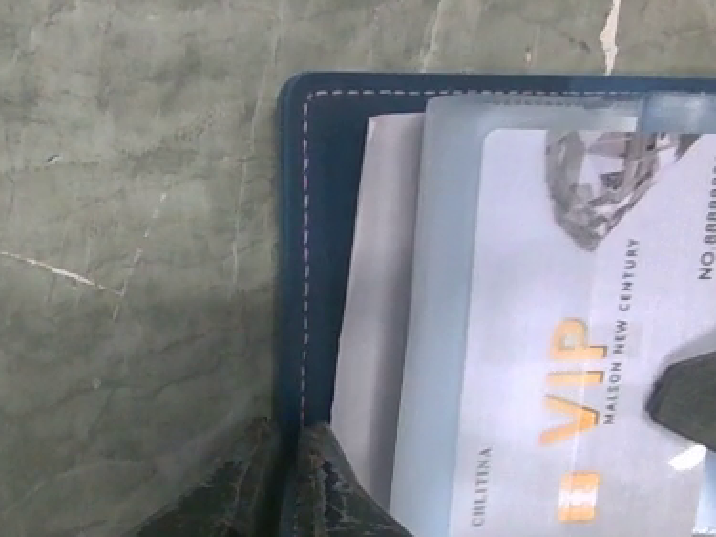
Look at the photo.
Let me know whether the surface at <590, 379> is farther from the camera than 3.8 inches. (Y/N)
Y
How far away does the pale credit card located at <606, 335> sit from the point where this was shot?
roughly 6.5 inches
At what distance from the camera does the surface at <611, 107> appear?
roughly 6.1 inches
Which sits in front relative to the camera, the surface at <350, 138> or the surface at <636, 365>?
the surface at <350, 138>
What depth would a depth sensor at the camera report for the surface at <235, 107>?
roughly 5.3 inches
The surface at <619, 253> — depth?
roughly 6.4 inches
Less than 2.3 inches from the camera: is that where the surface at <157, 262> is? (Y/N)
N
